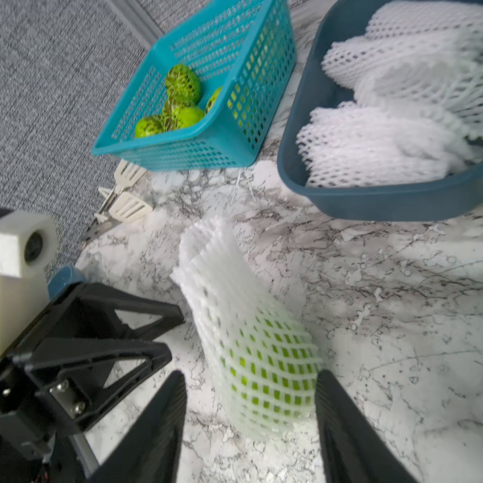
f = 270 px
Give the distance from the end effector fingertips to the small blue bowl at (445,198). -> Close to 16.3 cm.
